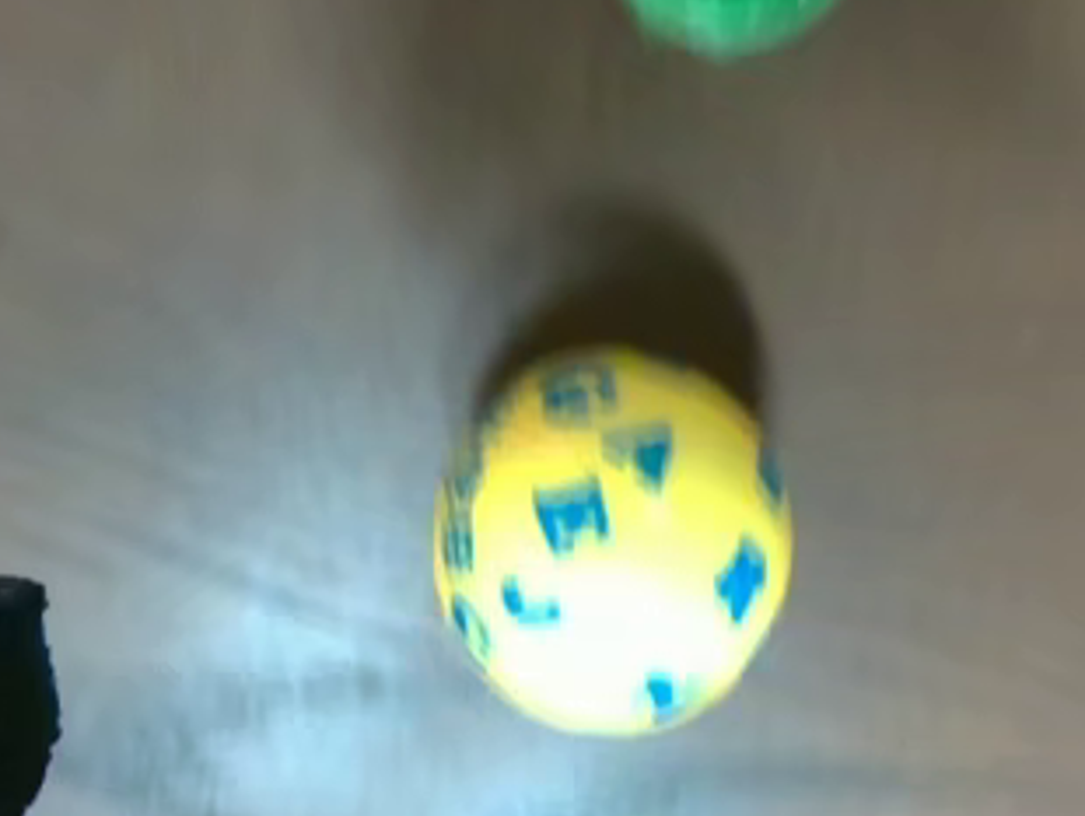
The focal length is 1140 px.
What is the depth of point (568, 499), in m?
0.185
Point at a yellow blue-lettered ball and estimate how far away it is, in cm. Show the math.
Position in the image: (610, 513)
Opposite edges: (513, 703), (713, 383)
Apparent span = √((713 − 513)² + (703 − 383)²) = 377 px
Physical span ≈ 6.5 cm
Distance from the camera = focal length × physical span / apparent span = 1140 × 6.5 / 377 = 19.7 cm
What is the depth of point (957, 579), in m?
0.251
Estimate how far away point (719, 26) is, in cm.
22.4
